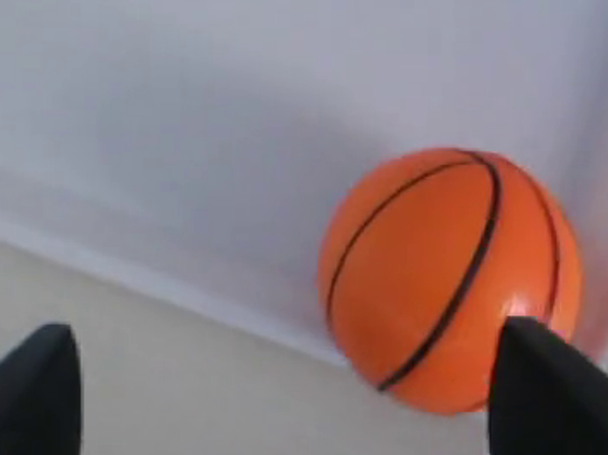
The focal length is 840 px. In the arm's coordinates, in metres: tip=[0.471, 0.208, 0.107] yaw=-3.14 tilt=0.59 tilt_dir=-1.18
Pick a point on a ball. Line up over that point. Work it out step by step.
Ball: at (449, 280)
Where the gripper would land: (347, 363)
Error right in the image ≈ 0.022 m
Error up in the image ≈ 0.016 m
Image right, in the arm's axes = (cos(yaw), sin(yaw)) = (cos(-3.14), sin(-3.14)) = (-1.000, -0.002)
Image up, in the arm's axes = (-sin(yaw), cos(yaw)) = (0.002, -1.000)
Move = error right × image right + error up × image up = 0.022 × (-1.000, -0.002) + 0.016 × (0.002, -1.000) = (-0.022, -0.016) m
New position = tip + move = (0.471, 0.208) + (-0.022, -0.016) = (0.449, 0.192) m
Distance to move = √((-0.022)² + (-0.016)²) = 0.027 m
Already lined up (within 0.02 m)? 0.027 ≥ 0.02, so no
